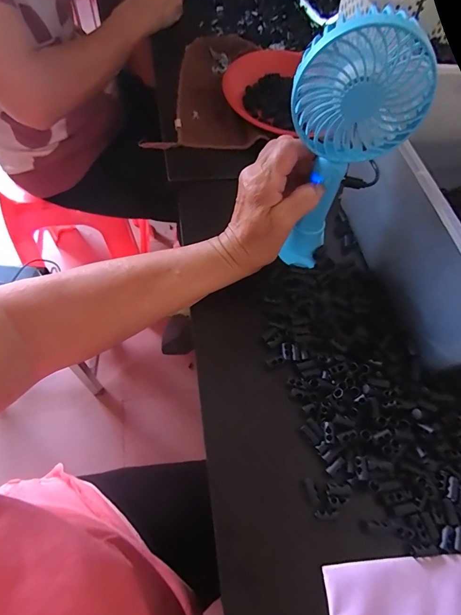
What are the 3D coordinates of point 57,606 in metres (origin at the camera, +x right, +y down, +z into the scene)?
(-0.097, 0.168, 0.196)

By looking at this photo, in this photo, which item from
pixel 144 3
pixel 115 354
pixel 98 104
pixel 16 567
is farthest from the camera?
pixel 115 354

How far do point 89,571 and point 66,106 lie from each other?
562mm

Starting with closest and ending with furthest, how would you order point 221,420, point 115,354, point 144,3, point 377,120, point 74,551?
point 74,551 → point 377,120 → point 221,420 → point 144,3 → point 115,354

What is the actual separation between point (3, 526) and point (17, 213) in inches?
30.79

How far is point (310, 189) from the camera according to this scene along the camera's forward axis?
1.027 ft

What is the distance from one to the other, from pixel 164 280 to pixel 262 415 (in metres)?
0.156

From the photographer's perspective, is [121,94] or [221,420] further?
[121,94]

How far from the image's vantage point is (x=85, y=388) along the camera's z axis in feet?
3.434

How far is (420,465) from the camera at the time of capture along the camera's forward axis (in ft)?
0.989

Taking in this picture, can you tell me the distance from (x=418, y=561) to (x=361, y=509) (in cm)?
4.9

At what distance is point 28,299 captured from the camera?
0.296 meters

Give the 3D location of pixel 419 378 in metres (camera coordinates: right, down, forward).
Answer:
(0.173, 0.066, 0.322)

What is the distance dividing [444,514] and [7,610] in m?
0.301

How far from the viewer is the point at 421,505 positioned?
0.920ft

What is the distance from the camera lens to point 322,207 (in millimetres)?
371

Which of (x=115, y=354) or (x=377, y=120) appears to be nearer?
(x=377, y=120)

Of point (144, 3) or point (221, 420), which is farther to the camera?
point (144, 3)

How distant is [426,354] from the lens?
313 millimetres

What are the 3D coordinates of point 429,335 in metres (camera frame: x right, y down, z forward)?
(0.174, 0.025, 0.307)

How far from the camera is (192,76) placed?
0.568m

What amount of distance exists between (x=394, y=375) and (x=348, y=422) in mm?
67

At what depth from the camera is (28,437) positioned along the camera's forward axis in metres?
1.005
